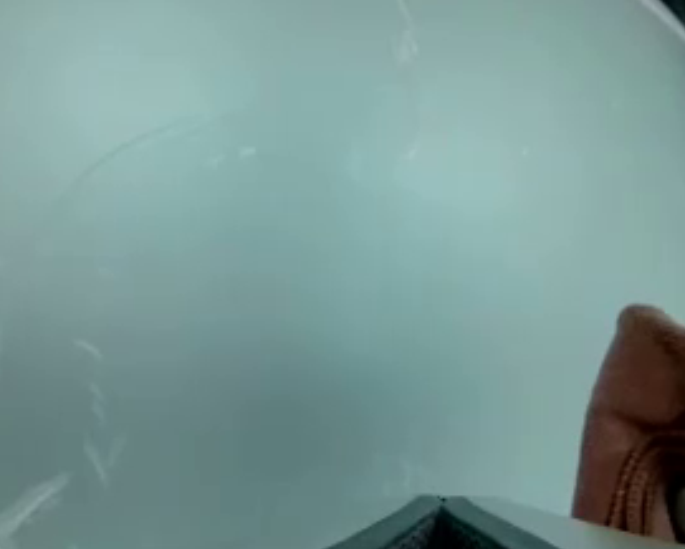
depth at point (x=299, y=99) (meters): 0.345
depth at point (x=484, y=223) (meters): 0.371
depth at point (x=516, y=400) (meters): 0.342
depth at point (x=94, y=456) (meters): 0.250
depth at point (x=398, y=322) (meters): 0.327
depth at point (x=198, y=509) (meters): 0.260
